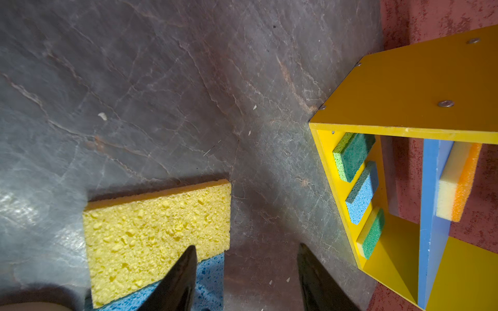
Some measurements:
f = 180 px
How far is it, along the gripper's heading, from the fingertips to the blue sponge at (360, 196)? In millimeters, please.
237
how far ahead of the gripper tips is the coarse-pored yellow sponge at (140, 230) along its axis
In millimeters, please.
43
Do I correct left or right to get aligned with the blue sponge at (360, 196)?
right
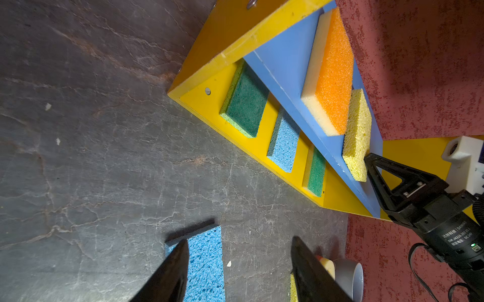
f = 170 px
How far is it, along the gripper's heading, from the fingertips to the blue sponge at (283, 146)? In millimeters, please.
254
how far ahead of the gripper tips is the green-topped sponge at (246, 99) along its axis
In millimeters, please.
219
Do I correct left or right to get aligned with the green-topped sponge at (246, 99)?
right
